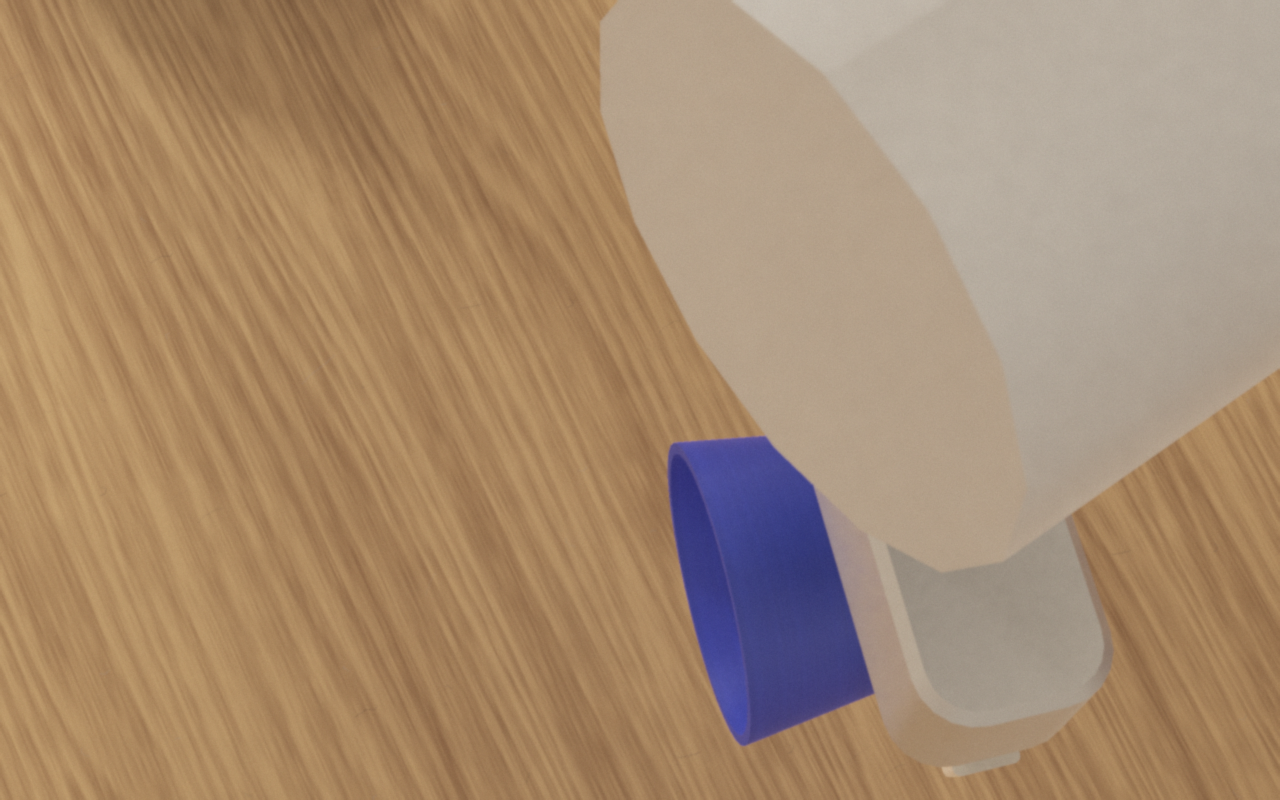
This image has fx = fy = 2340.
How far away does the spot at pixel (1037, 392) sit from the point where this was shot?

~335 mm

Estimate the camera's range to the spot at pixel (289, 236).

~759 mm

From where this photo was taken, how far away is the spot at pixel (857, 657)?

~599 mm

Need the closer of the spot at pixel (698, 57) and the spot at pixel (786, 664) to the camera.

the spot at pixel (698, 57)

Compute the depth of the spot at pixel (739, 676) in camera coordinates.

~651 mm

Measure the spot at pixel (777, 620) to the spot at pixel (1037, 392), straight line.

~259 mm

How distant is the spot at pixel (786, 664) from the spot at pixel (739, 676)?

~61 mm

